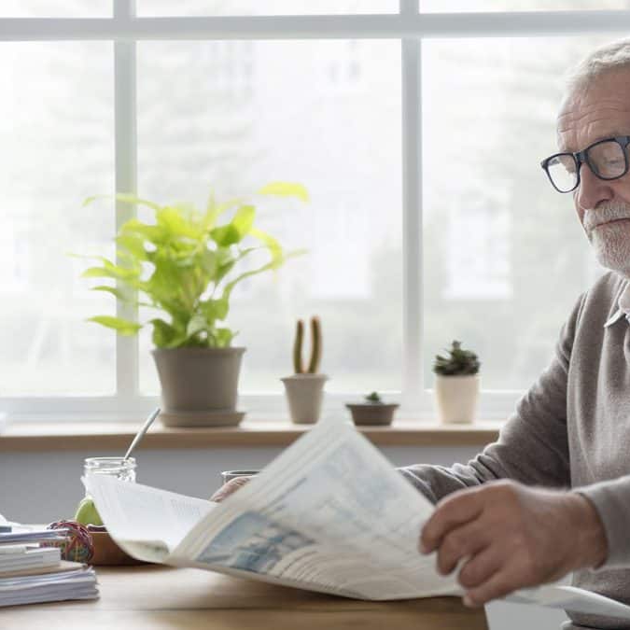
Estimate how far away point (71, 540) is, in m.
1.345
